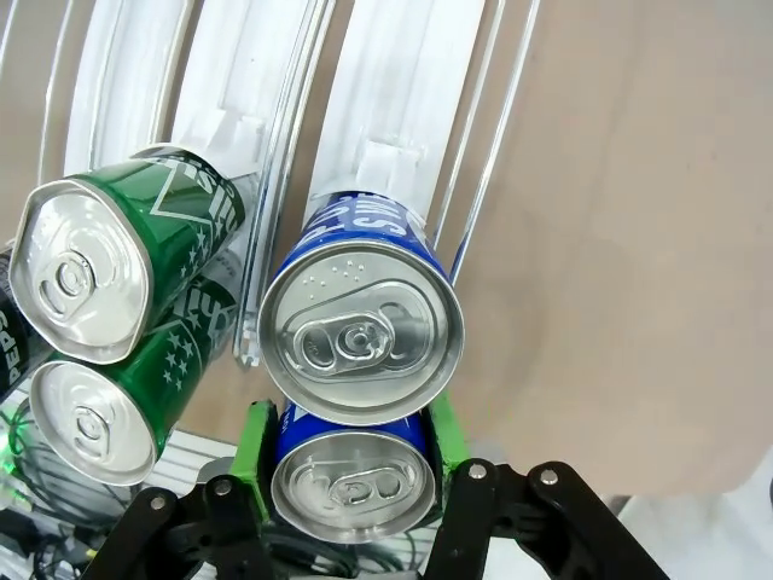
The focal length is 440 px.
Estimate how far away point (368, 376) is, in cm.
11.1
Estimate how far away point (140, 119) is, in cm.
19.9
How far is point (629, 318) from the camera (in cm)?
27.1
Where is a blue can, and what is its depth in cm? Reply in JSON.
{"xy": [360, 325], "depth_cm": 10.6}
